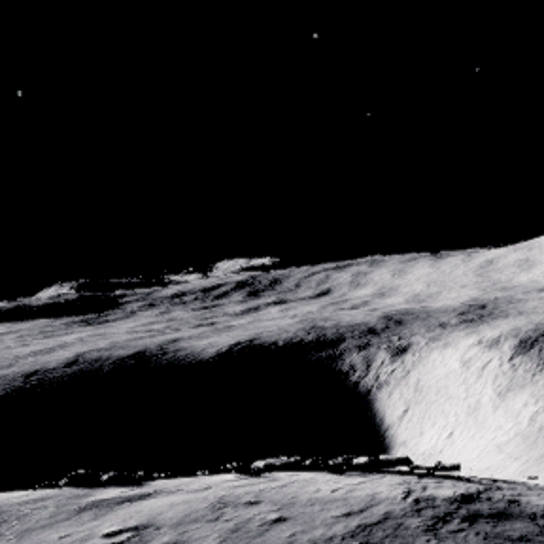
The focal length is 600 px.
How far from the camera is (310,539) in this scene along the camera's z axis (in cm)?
1413

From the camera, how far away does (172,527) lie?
1502cm

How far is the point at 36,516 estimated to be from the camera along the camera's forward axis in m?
16.5

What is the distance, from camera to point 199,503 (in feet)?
55.0

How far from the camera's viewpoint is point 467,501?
16883 millimetres

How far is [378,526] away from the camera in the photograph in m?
14.9

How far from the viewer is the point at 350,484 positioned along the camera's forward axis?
18.8 meters

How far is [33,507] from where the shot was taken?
57.9 ft

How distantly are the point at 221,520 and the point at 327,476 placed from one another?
19.2 ft

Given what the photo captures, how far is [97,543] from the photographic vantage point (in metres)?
14.3

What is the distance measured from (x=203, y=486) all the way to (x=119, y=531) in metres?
4.45

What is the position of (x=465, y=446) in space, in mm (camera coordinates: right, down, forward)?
(21131, 20121, 67988)

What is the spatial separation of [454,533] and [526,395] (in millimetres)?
61151

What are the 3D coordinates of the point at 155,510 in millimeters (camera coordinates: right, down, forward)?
(-3378, 6986, 16373)

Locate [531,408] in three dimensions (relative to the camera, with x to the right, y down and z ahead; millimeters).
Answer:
(27687, 15611, 67629)
